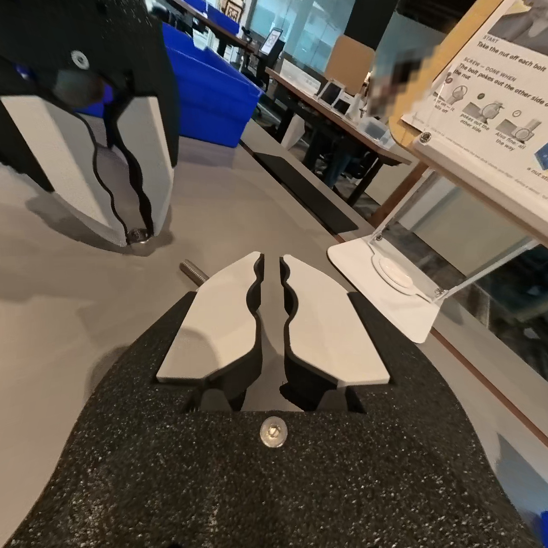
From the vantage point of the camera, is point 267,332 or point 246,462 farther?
point 267,332

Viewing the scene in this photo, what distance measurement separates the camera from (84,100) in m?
0.137

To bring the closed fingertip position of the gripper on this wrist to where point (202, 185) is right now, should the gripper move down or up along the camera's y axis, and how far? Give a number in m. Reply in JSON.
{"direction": "up", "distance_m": 0.107}

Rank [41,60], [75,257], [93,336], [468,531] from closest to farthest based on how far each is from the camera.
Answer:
1. [468,531]
2. [41,60]
3. [93,336]
4. [75,257]

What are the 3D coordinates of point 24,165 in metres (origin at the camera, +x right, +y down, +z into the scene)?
(-0.119, -0.052, 0.109)

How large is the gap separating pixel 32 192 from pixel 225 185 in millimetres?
198

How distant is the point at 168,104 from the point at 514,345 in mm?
3133

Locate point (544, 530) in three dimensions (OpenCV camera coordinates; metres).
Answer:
(0.210, 0.199, 0.178)

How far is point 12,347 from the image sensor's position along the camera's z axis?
116 mm

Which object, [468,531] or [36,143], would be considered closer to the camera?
[468,531]

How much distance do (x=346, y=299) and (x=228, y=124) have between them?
42.0 centimetres

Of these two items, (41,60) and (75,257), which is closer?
(41,60)

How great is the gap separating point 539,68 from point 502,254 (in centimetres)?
356.9

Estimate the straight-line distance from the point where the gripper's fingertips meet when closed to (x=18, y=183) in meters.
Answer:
0.214

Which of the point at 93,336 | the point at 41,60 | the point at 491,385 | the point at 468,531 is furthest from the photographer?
the point at 491,385

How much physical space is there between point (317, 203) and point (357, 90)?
1.614 metres

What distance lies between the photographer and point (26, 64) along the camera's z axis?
0.309 ft

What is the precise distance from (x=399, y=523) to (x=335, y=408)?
2.1cm

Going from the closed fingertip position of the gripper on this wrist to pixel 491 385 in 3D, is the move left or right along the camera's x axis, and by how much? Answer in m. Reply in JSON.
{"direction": "right", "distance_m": 0.274}

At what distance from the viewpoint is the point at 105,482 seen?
41mm

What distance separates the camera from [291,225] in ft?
1.111

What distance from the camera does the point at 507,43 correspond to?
9.87 inches

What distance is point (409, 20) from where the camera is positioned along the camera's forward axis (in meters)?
3.020

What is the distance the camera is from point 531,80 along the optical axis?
24.1 cm

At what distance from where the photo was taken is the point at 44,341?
124 mm

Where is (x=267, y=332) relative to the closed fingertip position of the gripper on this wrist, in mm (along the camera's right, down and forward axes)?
(-6, 59, 49)

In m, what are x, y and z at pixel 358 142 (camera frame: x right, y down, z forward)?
(0.564, -0.881, 1.537)
